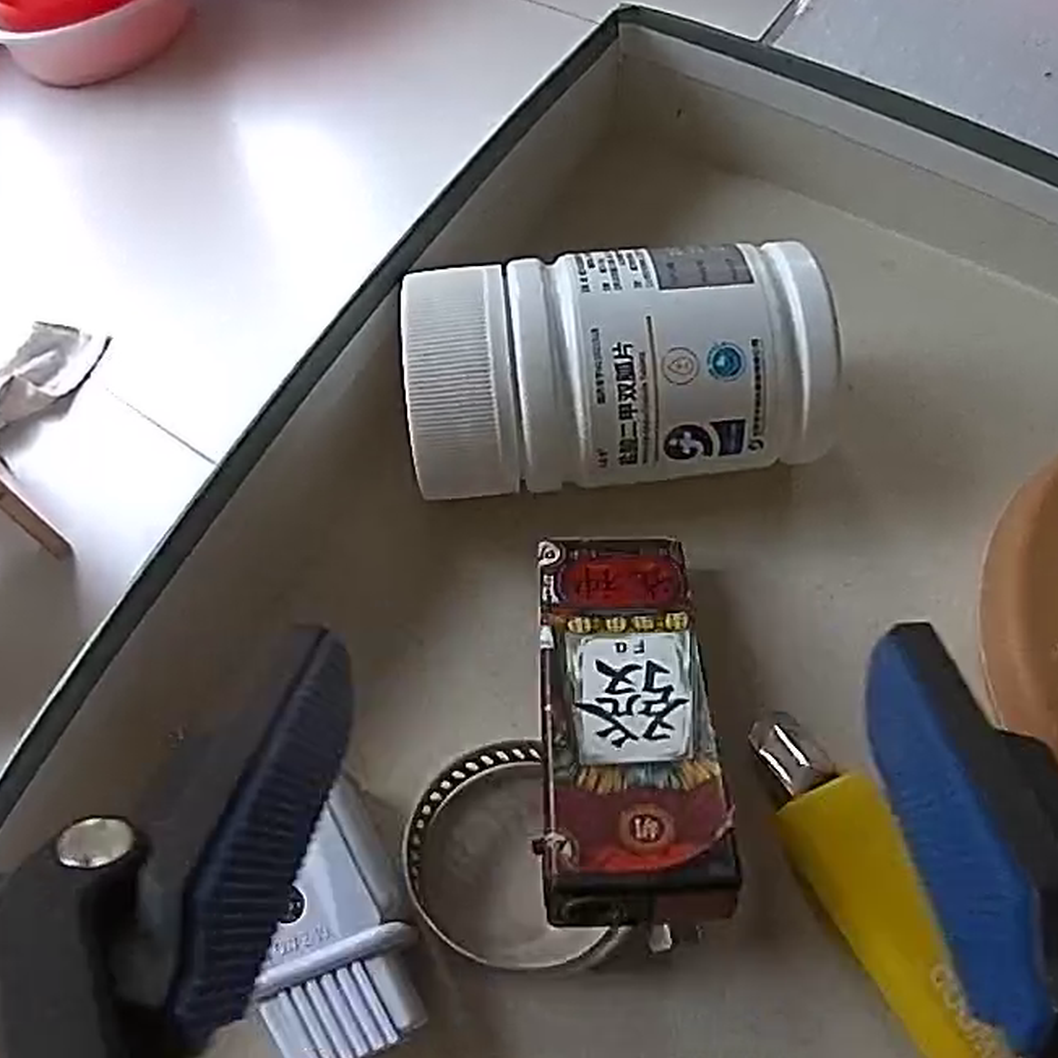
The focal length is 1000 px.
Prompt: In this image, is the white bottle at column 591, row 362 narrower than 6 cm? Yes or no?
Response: yes

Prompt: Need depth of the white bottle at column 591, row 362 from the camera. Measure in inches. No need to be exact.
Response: 6 in

